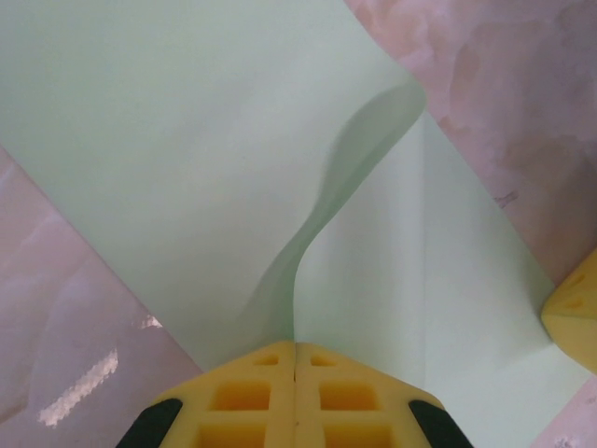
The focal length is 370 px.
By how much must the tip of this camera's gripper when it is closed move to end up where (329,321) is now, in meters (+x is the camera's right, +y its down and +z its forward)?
(0.009, -0.009, 0.006)

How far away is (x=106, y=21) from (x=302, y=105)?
54 mm

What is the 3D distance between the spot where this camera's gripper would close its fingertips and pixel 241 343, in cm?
1.5

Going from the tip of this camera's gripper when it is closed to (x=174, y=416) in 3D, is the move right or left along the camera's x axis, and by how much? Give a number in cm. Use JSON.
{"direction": "left", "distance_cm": 2.0}

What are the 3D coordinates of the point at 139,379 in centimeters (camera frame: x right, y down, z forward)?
(-3.8, 3.8, 9.1)

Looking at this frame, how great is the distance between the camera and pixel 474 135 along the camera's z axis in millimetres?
111

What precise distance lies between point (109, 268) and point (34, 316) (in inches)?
0.79

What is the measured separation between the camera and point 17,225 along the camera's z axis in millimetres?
87

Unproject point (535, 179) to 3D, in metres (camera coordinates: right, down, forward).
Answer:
(0.077, -0.015, 0.114)

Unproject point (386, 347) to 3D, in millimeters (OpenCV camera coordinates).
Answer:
(26, 34, 103)

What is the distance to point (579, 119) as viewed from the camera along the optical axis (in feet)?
0.387

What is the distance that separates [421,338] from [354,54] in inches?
3.28

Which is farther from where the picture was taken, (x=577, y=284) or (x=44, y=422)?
(x=577, y=284)

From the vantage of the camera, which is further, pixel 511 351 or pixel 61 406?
pixel 511 351

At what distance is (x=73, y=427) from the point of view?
88mm

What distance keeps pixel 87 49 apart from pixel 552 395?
0.166m

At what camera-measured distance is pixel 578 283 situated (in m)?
0.107

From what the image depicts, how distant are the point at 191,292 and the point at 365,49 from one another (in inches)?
3.26

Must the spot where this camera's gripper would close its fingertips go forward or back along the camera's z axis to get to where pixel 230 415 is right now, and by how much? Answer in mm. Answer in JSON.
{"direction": "back", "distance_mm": 35}

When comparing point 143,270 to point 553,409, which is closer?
point 143,270

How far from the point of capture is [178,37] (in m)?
0.095

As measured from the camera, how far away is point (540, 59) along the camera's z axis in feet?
0.379

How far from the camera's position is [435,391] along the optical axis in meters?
0.106

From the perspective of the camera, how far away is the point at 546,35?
116mm

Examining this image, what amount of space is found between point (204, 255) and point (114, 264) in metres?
0.022
